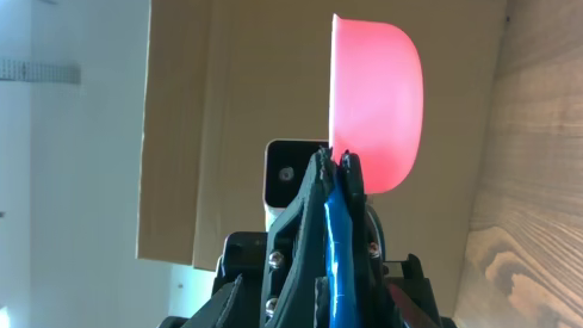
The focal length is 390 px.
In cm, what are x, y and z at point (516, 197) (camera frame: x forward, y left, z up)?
(60.5, -36.5, -5.4)

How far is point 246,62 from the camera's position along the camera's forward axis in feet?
2.674

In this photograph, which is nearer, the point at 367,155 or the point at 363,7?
the point at 367,155

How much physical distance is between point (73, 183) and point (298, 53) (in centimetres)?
200.7

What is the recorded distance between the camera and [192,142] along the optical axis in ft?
2.811

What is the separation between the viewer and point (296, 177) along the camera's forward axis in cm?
21.7

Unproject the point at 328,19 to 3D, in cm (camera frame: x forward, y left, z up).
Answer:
(77.5, -7.6, 29.2)

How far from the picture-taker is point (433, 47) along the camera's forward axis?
0.751 m

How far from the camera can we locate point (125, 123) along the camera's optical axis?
2.242 m

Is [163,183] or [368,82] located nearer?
[368,82]

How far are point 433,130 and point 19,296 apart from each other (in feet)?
8.039

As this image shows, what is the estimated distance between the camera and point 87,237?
2.332 m

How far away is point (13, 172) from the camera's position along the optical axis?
2.139 meters

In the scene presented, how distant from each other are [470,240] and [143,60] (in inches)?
78.38

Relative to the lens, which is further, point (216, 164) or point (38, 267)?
point (38, 267)

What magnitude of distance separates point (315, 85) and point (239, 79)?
163 mm

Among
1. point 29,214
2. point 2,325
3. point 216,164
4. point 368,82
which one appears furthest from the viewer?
point 29,214

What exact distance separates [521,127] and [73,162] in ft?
7.684

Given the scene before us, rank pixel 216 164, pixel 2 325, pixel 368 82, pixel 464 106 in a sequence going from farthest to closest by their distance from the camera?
pixel 2 325 → pixel 216 164 → pixel 464 106 → pixel 368 82

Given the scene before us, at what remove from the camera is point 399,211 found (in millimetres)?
807

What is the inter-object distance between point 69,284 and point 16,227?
0.463 meters

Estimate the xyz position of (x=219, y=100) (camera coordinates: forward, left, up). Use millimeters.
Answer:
(835, 152, 136)

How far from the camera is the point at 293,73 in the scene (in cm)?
80.1
